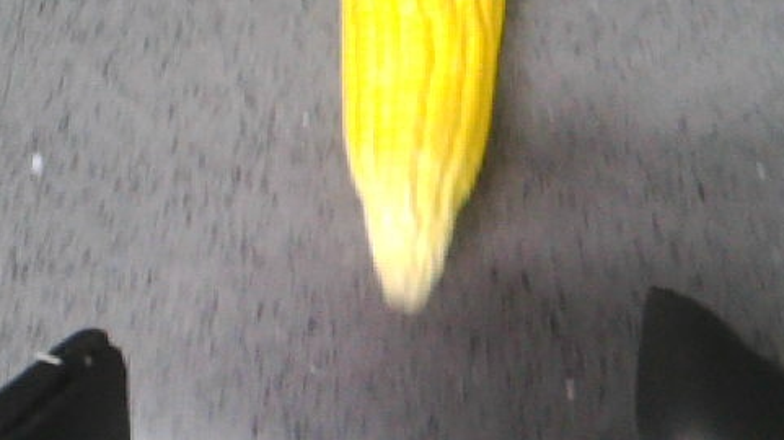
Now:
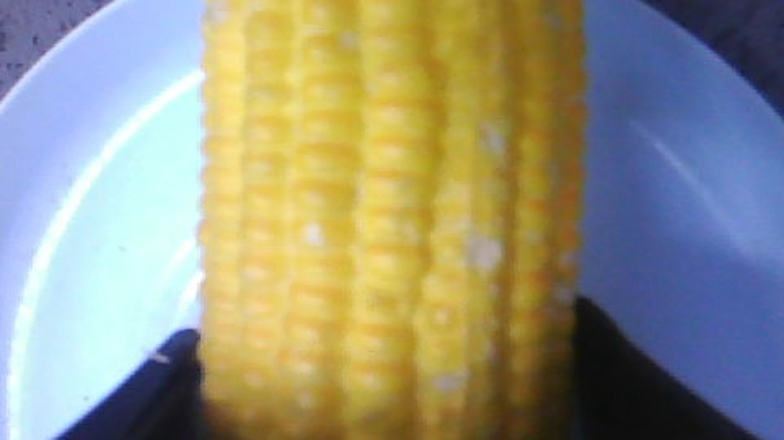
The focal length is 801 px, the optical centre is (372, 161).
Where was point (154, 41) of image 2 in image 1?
out of view
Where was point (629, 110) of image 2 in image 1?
out of view
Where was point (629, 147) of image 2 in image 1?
out of view
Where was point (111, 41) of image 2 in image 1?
out of view
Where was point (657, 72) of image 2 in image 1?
out of view
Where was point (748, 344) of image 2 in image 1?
out of view
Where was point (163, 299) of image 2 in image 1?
out of view
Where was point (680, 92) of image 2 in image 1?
out of view
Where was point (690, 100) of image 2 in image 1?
out of view
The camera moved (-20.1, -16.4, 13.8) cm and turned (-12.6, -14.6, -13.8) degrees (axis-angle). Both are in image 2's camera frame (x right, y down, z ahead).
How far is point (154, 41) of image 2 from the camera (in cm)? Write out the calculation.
Match in image 1: out of view, so can't triangulate
Depth ≈ 16.3 cm
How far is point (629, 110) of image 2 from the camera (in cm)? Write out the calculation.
Match in image 1: out of view, so can't triangulate
Depth ≈ 14.4 cm
